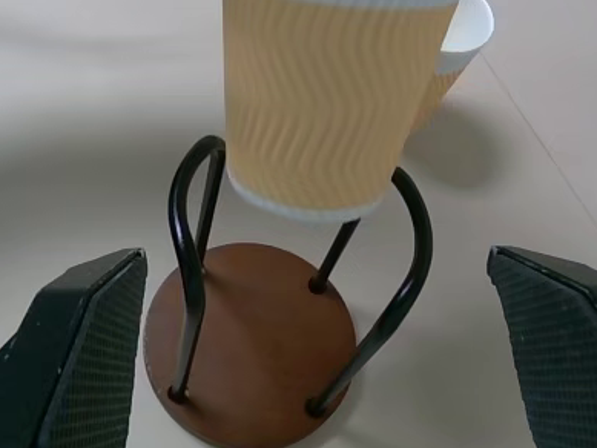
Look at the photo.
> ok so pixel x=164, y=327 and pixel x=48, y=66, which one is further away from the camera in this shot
pixel x=48, y=66
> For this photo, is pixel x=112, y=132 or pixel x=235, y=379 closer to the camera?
pixel x=235, y=379
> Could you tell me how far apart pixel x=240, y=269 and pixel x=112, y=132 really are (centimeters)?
12.0 cm
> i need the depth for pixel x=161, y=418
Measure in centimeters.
27.7 cm
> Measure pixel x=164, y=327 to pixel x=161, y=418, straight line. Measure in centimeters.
4.1 cm
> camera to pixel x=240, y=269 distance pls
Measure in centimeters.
31.6 cm
